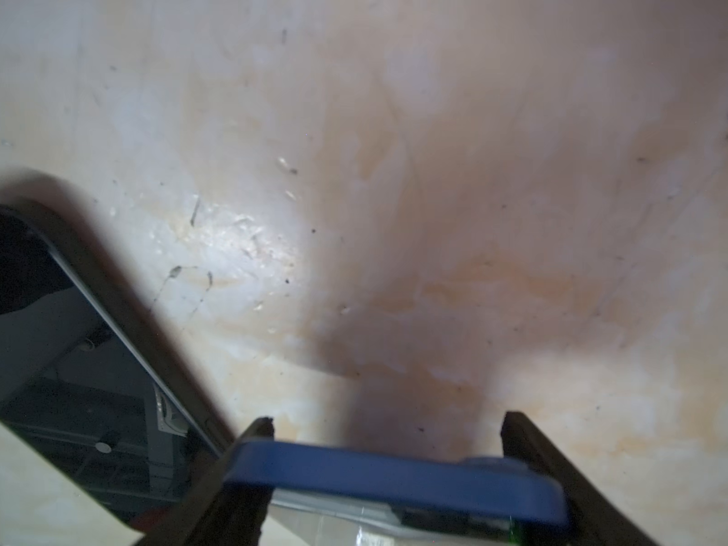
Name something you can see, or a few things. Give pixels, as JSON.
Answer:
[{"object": "phone", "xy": [391, 472]}]

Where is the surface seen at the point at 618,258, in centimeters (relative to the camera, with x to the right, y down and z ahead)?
(8.2, -0.4, 9.2)

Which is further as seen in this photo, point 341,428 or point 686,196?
point 341,428

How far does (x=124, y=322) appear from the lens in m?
0.105

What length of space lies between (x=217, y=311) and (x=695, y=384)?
0.184 metres

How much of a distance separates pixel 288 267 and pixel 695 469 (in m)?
0.204

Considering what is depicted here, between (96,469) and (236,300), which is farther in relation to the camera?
(96,469)

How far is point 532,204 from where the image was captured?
8.7cm

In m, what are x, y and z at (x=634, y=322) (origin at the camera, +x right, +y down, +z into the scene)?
(0.097, 0.017, 0.102)

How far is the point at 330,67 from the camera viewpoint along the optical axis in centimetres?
7.6

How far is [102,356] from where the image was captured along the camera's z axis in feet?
0.363

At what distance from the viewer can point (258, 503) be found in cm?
8.8

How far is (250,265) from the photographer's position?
0.333ft

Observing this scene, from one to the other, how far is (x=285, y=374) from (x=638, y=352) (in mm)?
133

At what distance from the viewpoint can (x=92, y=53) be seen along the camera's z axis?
3.12 inches

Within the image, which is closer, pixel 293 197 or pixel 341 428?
pixel 293 197

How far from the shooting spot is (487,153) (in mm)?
82

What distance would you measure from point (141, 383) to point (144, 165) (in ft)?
0.235
